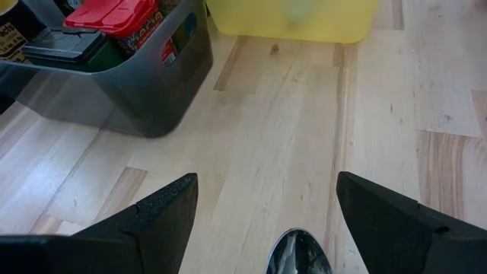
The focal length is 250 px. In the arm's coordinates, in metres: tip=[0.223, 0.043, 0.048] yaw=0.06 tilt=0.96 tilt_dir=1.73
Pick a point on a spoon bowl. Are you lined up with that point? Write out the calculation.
Spoon bowl: at (299, 255)
Spot straight below the gripper: (275, 223)
Offset right in the image ≈ 0.012 m
Offset up in the image ≈ -0.024 m
Image right, in the arm's axes = (cos(yaw), sin(yaw)) = (cos(0.06), sin(0.06)) = (0.998, 0.060)
Image up, in the arm's axes = (-sin(yaw), cos(yaw)) = (-0.060, 0.998)
Move = offset right · image right + offset up · image up = 0.012 · (0.998, 0.060) + (-0.024) · (-0.060, 0.998) = (0.013, -0.023) m
Goal = tip + move = (0.223, 0.043) + (0.013, -0.023) = (0.236, 0.020) m
Length of the move = √(0.013² + (-0.023)²) = 0.026 m
Lined up (within 0.02 m)? 0.026 ≥ 0.02, so no
